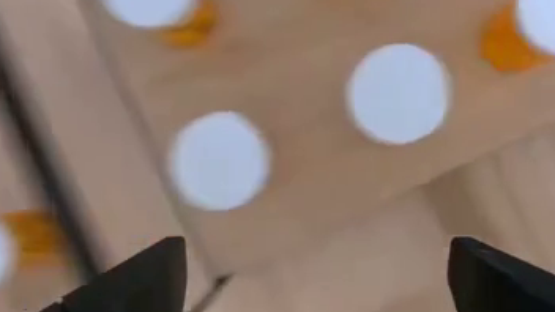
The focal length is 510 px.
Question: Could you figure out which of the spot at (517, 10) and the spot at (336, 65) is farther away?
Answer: spot at (336, 65)

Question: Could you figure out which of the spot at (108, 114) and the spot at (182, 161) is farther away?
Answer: spot at (108, 114)

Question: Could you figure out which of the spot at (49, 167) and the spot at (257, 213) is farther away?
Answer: spot at (49, 167)

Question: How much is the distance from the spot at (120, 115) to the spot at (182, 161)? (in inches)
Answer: 5.4

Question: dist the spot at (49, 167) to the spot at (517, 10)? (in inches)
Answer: 12.1

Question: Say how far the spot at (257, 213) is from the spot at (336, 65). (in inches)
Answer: 3.9

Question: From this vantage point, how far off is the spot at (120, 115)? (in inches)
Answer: 14.0

